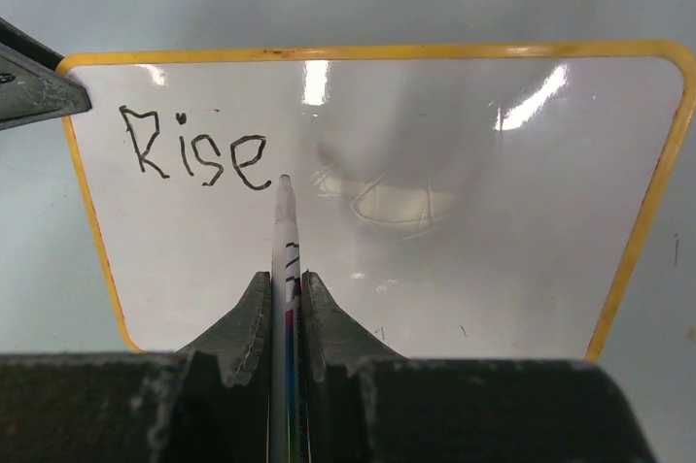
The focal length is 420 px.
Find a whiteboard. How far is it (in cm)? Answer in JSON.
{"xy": [468, 154], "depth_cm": 20.2}
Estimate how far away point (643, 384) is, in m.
0.268
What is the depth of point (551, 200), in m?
0.204
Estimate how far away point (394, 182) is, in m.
0.216
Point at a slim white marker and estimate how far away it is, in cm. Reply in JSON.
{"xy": [288, 438], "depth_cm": 9.0}
